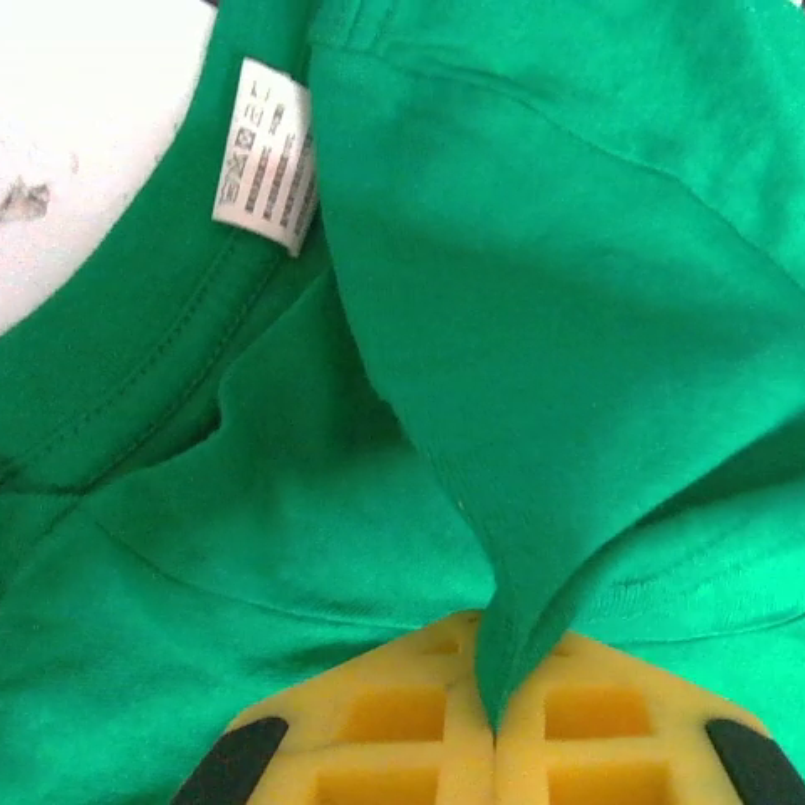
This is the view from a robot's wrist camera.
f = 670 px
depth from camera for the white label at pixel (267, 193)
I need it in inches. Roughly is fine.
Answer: 5
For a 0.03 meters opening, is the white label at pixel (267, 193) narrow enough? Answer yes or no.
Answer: Yes.
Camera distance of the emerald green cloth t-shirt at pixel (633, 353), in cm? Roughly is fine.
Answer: 16
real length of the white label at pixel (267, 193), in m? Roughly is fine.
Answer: 0.03
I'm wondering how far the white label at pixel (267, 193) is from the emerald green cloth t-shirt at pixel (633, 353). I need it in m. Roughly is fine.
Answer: 0.09
